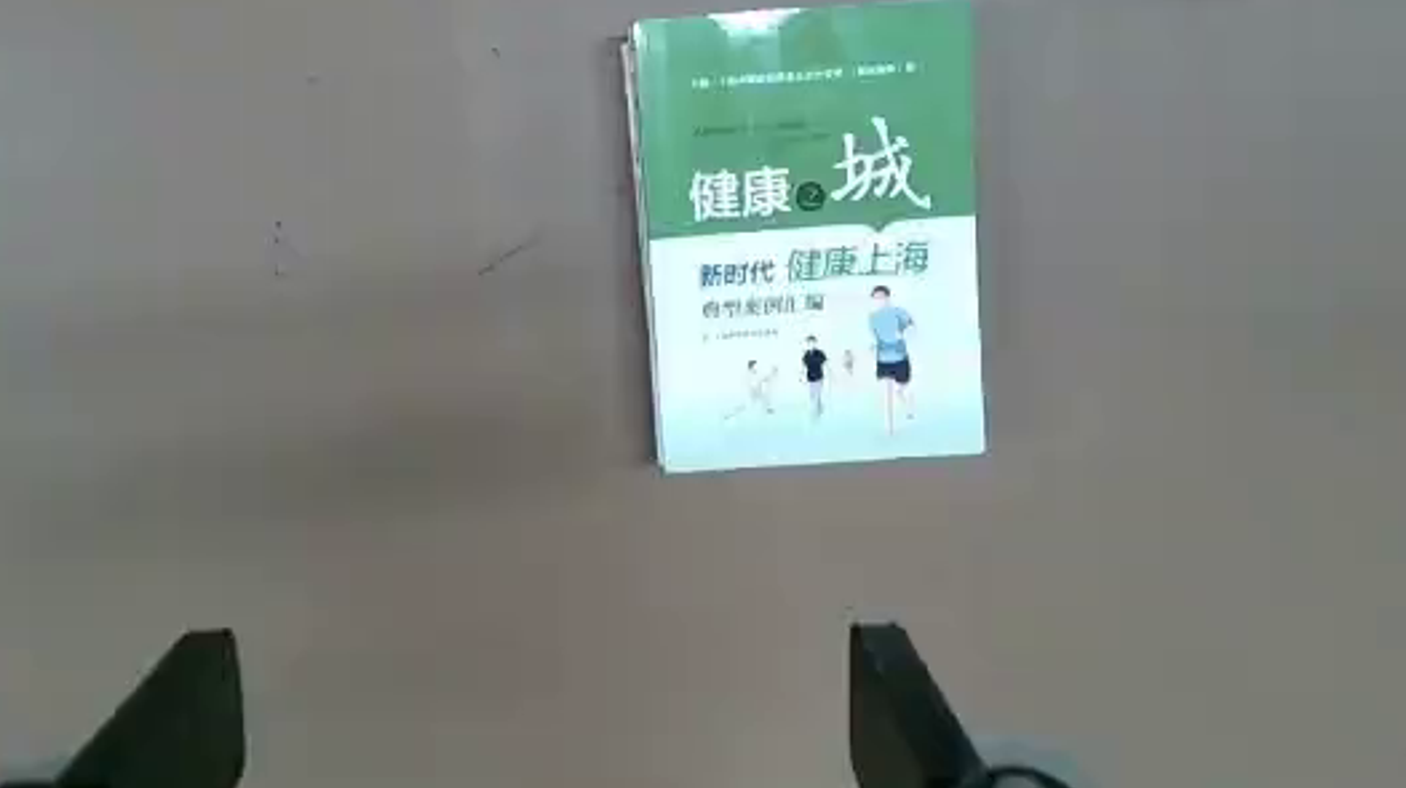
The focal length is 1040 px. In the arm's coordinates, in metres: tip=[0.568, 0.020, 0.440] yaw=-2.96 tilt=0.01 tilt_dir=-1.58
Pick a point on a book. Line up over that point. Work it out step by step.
Book: pixel (800, 137)
Going straight down, the gripper lands at: (596, 287)
Error right in the image ≈ 0.107 m
Error up in the image ≈ 0.081 m
Image right, in the arm's axes = (cos(yaw), sin(yaw)) = (cos(-2.96), sin(-2.96)) = (-0.984, -0.181)
Image up, in the arm's axes = (-sin(yaw), cos(yaw)) = (0.181, -0.984)
Move = error right × image right + error up × image up = 0.107 × (-0.984, -0.181) + 0.081 × (0.181, -0.984) = (-0.091, -0.099) m
Goal = tip + move = (0.568, 0.020) + (-0.091, -0.099) = (0.477, -0.079) m
Distance to move = √((-0.091)² + (-0.099)²) = 0.134 m
Already lined up (within 0.02 m)? 0.134 ≥ 0.02, so no
